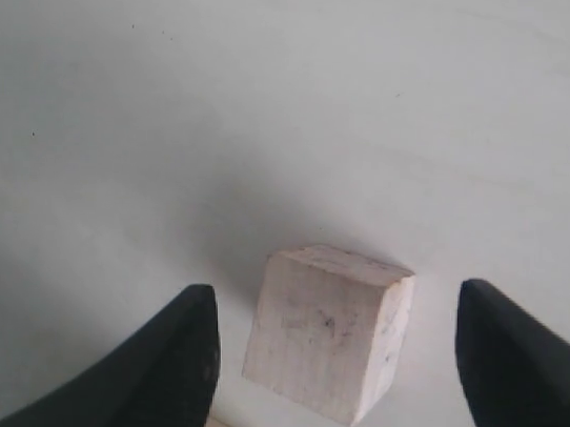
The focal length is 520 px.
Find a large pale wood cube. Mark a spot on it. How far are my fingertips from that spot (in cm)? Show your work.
Where the fingertips would meet: at (337, 322), depth ≈ 12.0 cm
Large pale wood cube: at (333, 306), depth ≈ 15.3 cm
Forward = object depth − fingertip depth = 15.3 − 12.0 = 3.3 cm
Right of the fingertips ≈ -0.1 cm
Down from the fingertips ≈ 0.5 cm
Straight-line distance = √(forward² + right² + down²) = √(3.3² + (-0.1)² + 0.5²) = 3.3 cm
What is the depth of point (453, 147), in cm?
18.3
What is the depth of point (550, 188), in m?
0.169
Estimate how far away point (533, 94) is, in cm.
17.4
